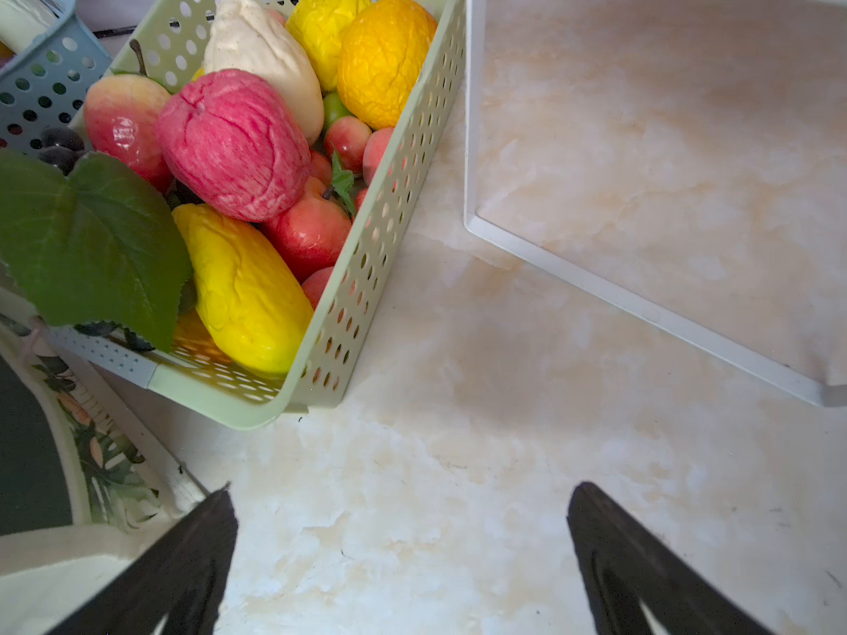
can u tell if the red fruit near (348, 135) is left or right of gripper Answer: Confirmed: left.
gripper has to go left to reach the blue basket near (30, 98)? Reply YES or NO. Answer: YES.
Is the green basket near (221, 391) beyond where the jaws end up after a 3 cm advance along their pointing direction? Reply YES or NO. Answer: YES.
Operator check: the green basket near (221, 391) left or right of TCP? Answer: Going by the photo, left.
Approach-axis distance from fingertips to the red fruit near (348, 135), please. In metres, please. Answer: Approx. 0.202 m.
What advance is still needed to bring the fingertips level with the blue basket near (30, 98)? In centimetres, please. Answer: I'd say 25.6 cm.
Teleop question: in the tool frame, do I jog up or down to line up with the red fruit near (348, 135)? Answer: Shift up.
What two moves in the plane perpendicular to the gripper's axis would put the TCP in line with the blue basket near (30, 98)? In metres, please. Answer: Shift 0.288 m left and 0.096 m up.
